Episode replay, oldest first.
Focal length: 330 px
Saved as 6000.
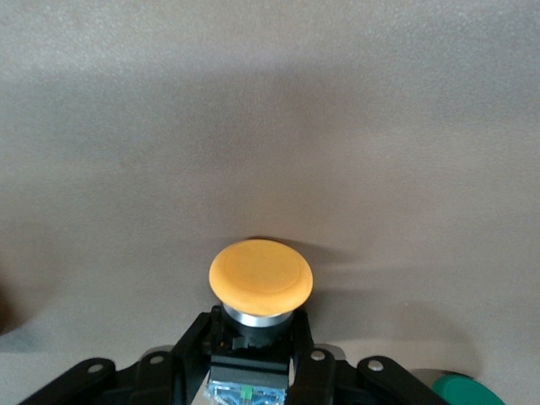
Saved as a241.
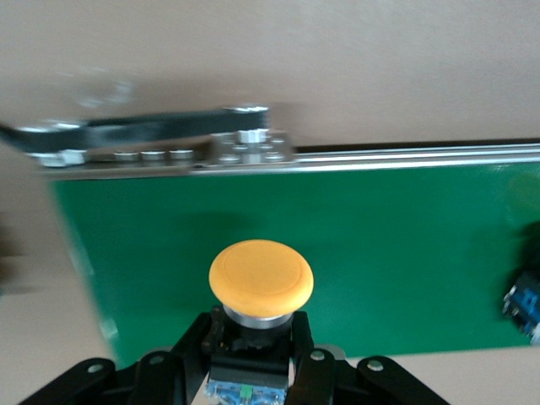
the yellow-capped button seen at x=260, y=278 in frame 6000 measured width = 39 millimetres
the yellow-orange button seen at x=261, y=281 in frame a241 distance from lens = 119 millimetres
